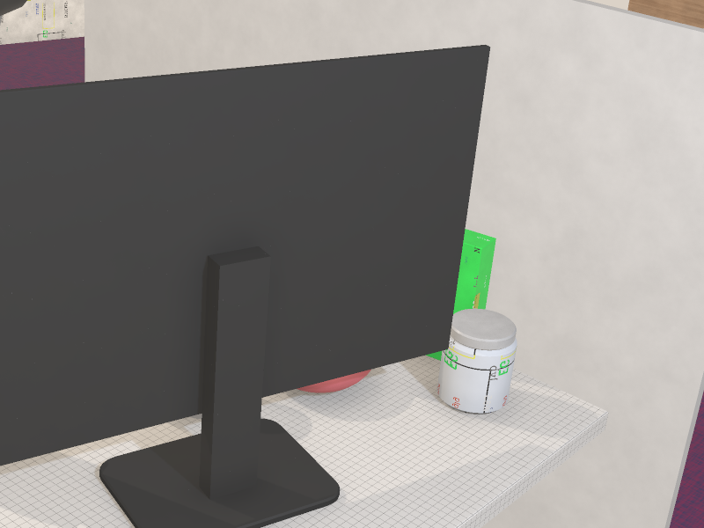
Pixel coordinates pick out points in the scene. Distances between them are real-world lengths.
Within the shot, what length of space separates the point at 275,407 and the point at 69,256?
0.437 metres

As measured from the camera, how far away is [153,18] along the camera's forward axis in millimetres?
2232

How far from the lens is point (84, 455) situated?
129.7 centimetres

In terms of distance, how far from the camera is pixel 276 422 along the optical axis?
1370 mm

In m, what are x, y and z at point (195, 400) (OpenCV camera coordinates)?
(-0.158, 0.138, 1.199)

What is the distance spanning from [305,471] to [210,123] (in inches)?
16.52

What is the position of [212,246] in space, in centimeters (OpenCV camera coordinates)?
(-13.3, -1.6, 113.3)

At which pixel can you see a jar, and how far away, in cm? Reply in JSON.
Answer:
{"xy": [478, 362], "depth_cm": 140.4}

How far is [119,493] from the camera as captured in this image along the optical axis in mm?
1226

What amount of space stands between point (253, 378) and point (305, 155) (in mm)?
232

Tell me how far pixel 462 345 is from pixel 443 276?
0.123 metres

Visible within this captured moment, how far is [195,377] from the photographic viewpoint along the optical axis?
1.187 meters

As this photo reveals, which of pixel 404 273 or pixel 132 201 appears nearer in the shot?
pixel 132 201

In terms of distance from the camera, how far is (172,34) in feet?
7.256

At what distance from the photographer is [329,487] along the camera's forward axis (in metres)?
1.267

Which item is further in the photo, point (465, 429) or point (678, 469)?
point (678, 469)

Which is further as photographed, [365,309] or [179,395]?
[365,309]

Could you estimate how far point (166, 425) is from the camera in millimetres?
1363
